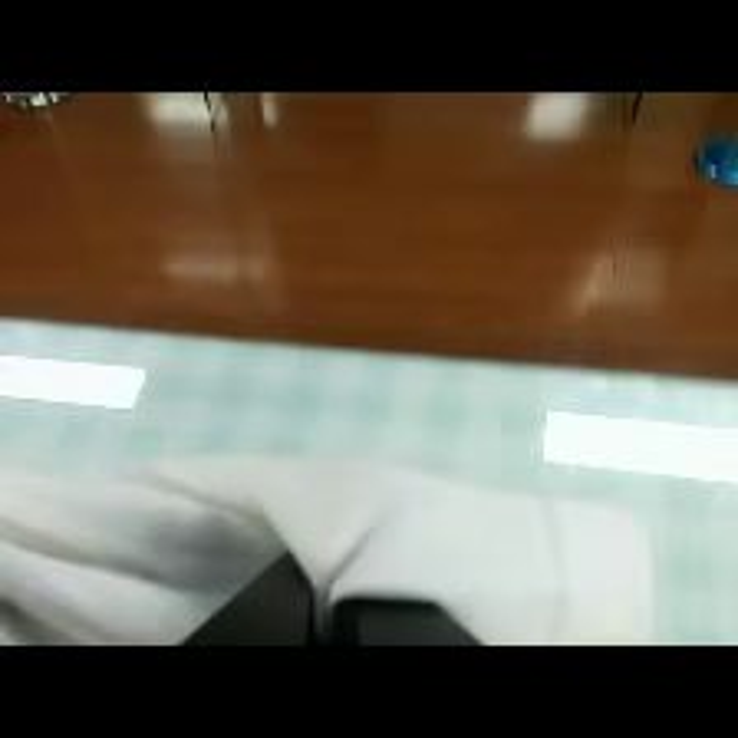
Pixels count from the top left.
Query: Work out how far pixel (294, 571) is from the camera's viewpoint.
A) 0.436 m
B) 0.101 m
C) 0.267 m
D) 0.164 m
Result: D) 0.164 m
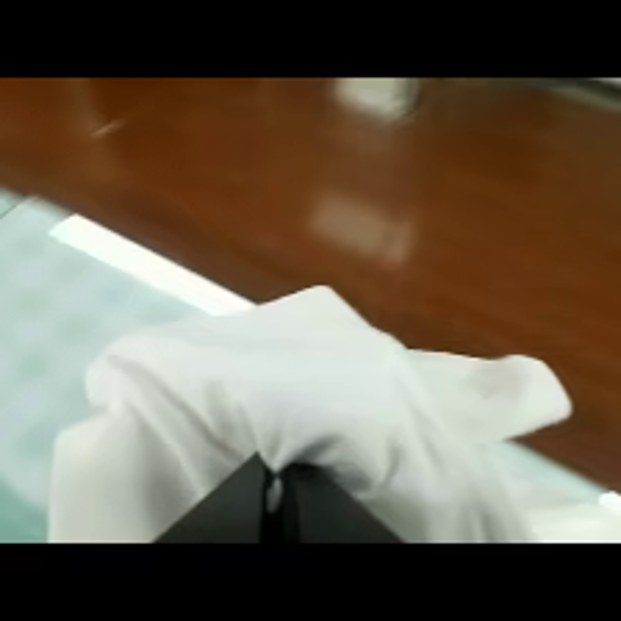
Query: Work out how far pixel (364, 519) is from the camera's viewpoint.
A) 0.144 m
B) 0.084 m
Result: A) 0.144 m
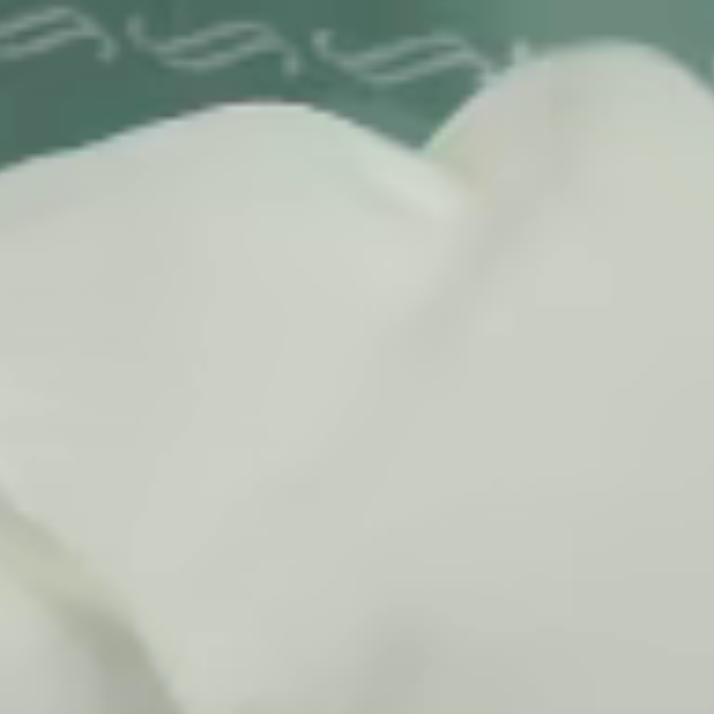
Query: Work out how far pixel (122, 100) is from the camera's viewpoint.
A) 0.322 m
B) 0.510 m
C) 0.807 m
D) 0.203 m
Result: A) 0.322 m
